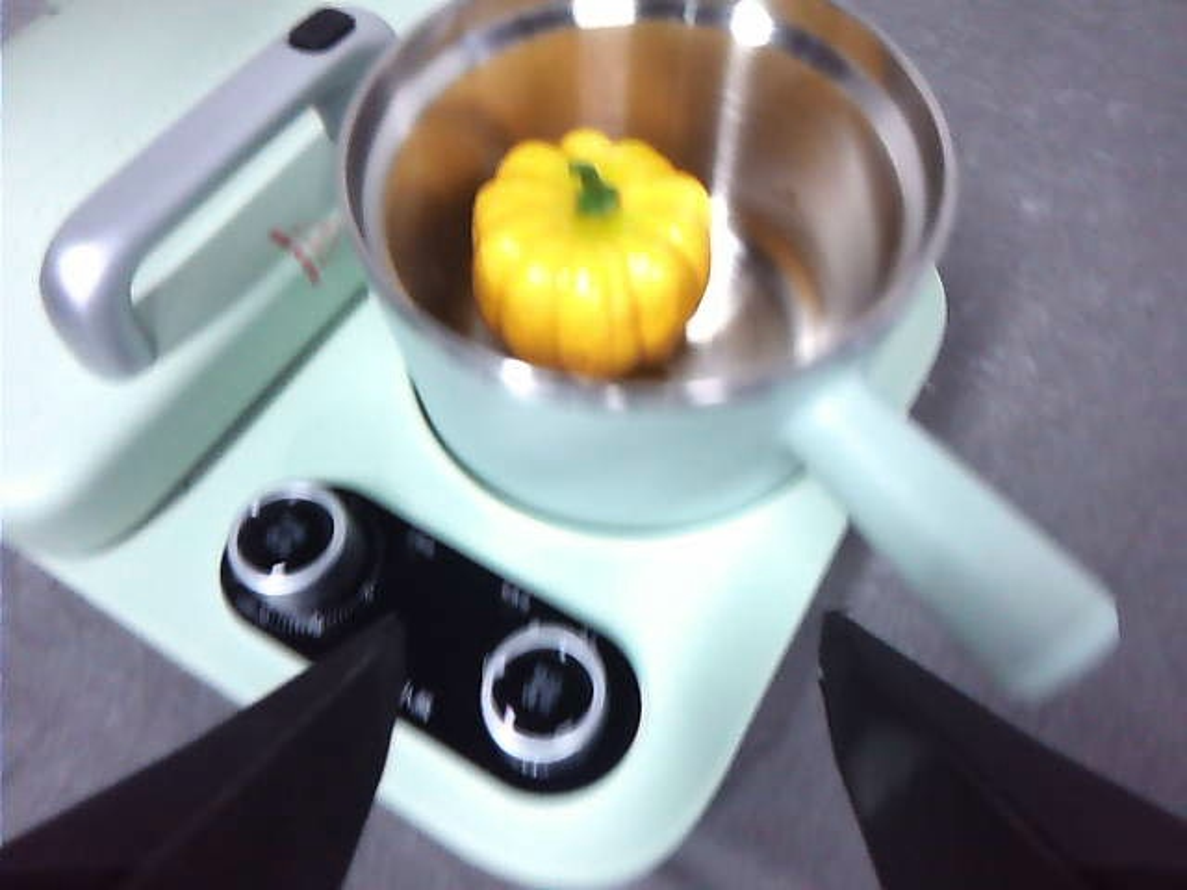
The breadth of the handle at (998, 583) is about 2.8 centimetres.
